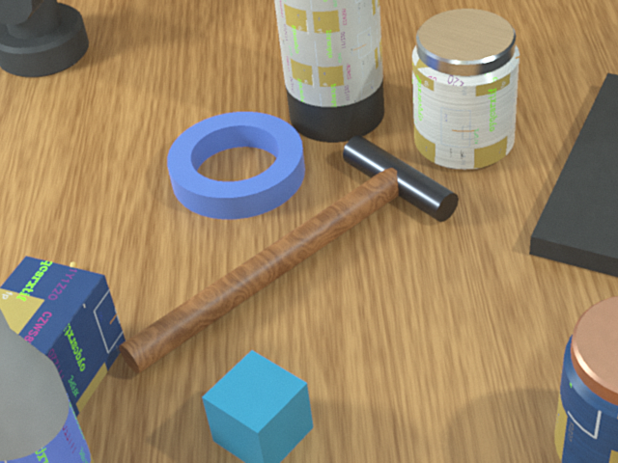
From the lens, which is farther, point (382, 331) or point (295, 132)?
point (295, 132)

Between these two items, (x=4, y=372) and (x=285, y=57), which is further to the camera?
(x=285, y=57)

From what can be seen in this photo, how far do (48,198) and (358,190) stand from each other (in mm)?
273

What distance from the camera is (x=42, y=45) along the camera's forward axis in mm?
1033

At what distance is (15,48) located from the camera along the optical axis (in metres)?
1.033

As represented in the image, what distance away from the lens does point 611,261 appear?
2.567 ft

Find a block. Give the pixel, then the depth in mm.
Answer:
[259, 411], 670 mm

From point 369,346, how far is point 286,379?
97 mm

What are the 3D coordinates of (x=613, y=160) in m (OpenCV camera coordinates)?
(0.250, -0.058, 0.857)

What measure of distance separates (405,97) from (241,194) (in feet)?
0.682

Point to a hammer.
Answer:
(294,248)

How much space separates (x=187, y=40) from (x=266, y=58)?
91 millimetres

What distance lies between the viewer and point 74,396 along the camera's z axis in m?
0.732

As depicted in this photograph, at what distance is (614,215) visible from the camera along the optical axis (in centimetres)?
81.0

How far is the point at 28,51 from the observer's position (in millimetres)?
1031

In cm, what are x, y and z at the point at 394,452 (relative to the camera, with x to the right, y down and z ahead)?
(5.7, 14.7, 69.6)

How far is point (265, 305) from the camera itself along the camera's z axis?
803 millimetres

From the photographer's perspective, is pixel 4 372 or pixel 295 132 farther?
pixel 295 132

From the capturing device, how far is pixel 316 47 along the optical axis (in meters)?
0.872
